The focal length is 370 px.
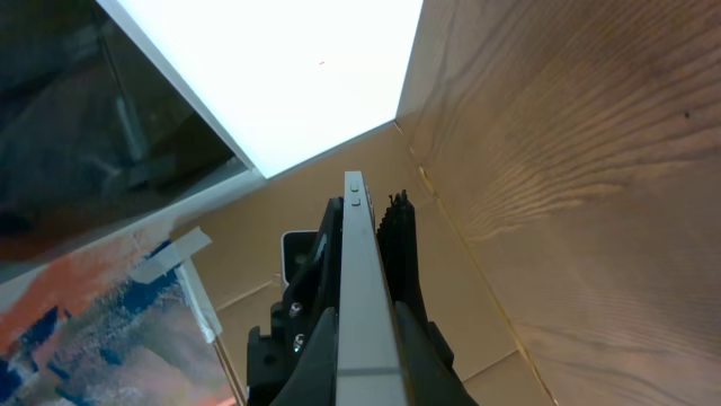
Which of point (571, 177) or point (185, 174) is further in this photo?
point (185, 174)

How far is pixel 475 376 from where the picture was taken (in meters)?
0.795

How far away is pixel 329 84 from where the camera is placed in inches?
25.25

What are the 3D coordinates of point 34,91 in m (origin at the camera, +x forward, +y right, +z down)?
(0.630, -0.562, -0.190)

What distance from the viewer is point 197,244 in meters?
0.861

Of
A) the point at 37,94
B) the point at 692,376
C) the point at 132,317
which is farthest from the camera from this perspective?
the point at 132,317

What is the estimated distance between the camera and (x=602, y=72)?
0.311 m

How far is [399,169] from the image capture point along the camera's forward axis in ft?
2.962

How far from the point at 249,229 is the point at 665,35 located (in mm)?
798

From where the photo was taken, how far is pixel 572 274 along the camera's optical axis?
48.7 centimetres

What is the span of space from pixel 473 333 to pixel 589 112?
603mm

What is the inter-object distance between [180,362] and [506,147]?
2.581ft

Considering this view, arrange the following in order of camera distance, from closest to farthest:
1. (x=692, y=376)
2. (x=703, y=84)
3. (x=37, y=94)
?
(x=703, y=84) < (x=692, y=376) < (x=37, y=94)

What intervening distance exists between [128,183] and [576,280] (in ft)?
3.093

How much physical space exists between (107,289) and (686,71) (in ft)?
3.386

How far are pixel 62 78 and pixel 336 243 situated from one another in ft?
2.401

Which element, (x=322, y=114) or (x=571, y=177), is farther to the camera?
(x=322, y=114)

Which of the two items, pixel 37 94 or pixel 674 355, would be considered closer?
pixel 674 355

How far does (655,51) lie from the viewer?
0.264 m

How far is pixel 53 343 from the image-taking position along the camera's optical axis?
798 millimetres

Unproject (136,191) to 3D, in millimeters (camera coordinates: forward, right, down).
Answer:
(887, -538, -24)

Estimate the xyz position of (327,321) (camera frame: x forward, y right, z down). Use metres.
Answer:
(0.084, -0.007, 0.028)

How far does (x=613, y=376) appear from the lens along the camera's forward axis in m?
0.510
